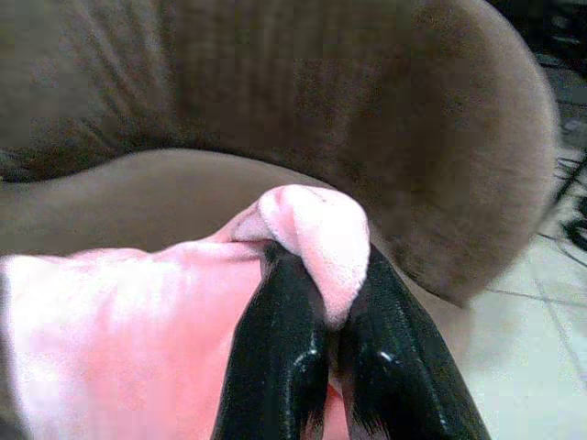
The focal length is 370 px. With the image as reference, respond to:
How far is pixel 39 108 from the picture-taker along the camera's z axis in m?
0.568

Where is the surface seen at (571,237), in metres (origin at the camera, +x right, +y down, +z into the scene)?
(0.896, 0.067, 1.179)

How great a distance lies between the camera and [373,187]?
584 mm

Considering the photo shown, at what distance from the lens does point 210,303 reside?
0.119 m

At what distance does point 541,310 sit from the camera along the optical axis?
0.974 meters

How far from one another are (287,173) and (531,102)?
39.2cm

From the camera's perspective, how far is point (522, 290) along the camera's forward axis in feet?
3.335

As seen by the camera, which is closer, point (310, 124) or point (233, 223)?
point (233, 223)

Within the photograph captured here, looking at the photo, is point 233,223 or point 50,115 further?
point 50,115

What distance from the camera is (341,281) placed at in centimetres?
6.8

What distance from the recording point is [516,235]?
16.56 inches

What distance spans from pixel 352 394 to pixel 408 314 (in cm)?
1.8

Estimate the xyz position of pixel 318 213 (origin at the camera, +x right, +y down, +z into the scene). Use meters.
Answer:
(0.005, -0.001, 0.077)

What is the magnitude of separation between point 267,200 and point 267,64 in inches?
23.29

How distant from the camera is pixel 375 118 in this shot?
0.565 metres

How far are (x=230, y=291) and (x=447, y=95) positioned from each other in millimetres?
456

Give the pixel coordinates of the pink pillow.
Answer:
(138,312)

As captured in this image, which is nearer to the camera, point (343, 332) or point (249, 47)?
point (343, 332)
